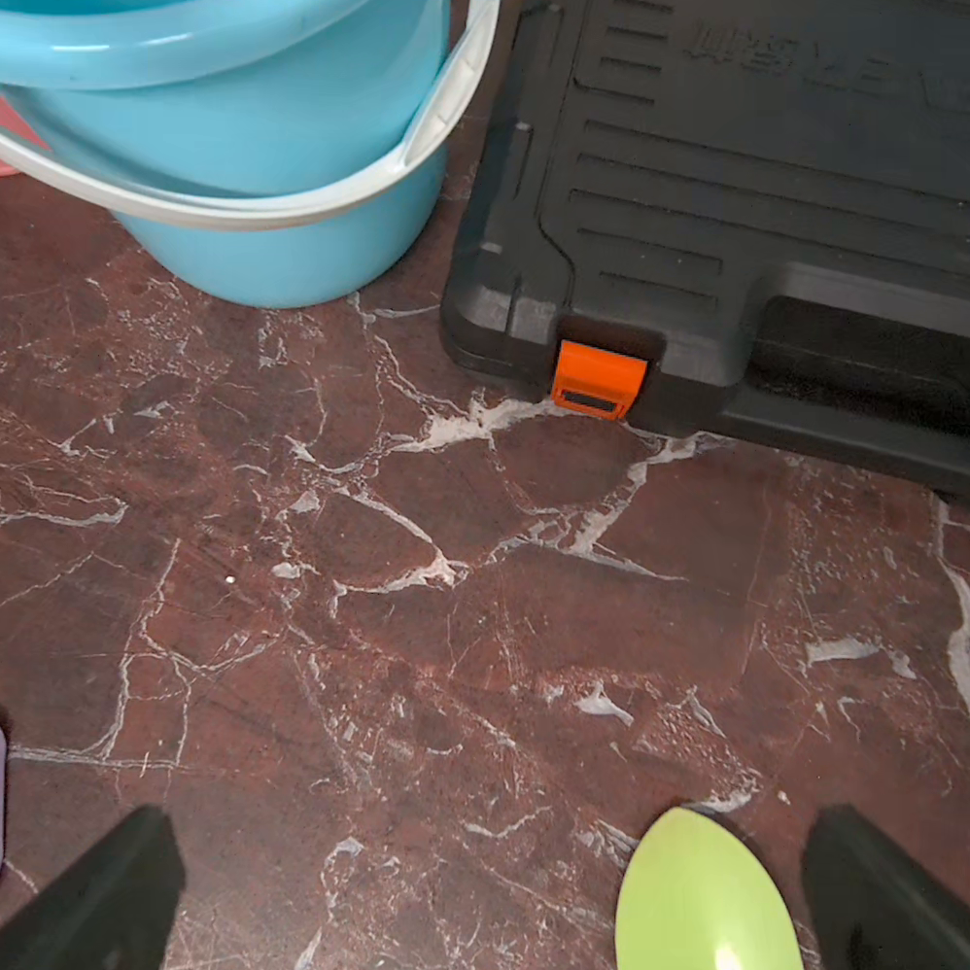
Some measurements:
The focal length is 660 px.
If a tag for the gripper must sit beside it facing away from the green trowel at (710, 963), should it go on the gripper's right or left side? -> left
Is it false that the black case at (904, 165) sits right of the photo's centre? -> no
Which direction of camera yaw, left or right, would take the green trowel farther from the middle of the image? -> left
